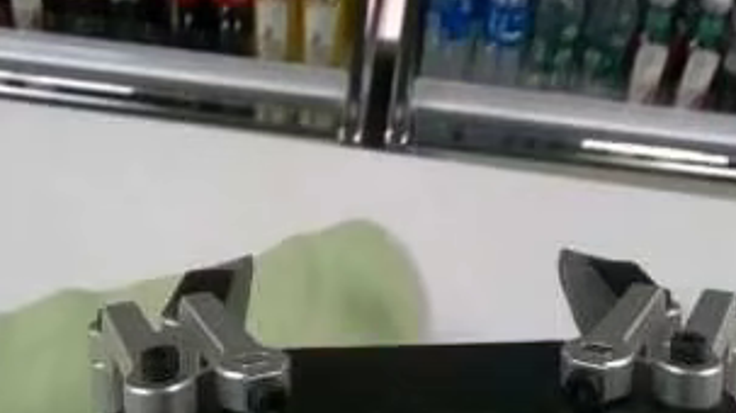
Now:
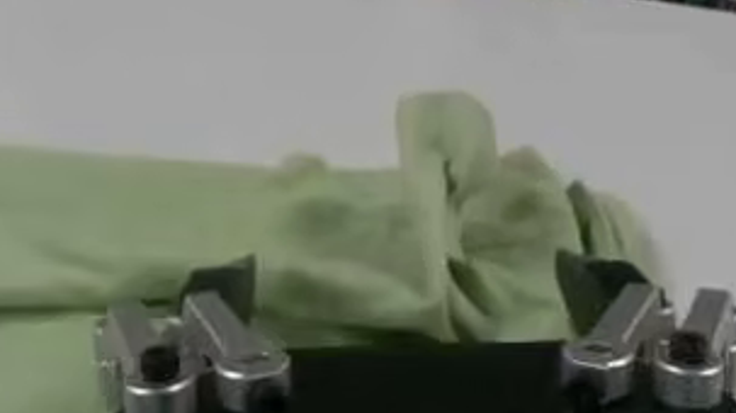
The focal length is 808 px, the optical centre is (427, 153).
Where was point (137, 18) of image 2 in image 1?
out of view
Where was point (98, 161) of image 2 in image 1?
out of view
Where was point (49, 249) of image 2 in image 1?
out of view
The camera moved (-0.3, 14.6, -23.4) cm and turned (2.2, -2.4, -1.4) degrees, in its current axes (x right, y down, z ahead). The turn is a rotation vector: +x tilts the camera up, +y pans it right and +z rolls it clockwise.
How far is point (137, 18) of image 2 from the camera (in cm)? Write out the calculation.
In image 1: out of view, so can't triangulate
Depth ≈ 44.0 cm
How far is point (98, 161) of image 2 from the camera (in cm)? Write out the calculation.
In image 1: out of view, so can't triangulate
Depth ≈ 32.4 cm
